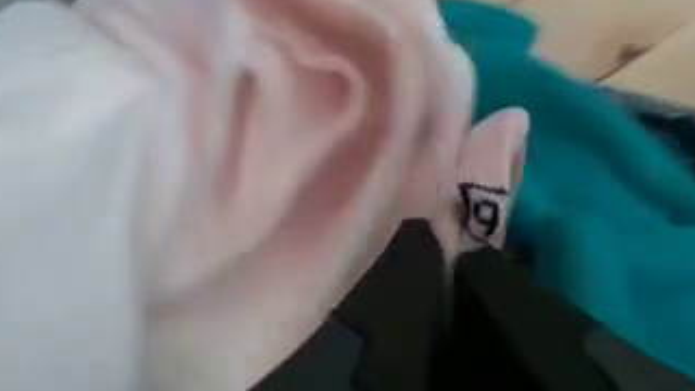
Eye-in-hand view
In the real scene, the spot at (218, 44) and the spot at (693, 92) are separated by 22.4 cm, point to point.
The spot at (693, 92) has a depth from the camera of 28.0 cm.
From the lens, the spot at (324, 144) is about 12.5 cm away.
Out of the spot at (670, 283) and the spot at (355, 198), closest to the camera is the spot at (355, 198).
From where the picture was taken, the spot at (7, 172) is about 12.3 cm away.
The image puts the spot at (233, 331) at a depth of 12.9 cm.
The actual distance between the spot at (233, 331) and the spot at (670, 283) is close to 9.6 cm.
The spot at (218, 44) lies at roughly 12.9 cm from the camera.
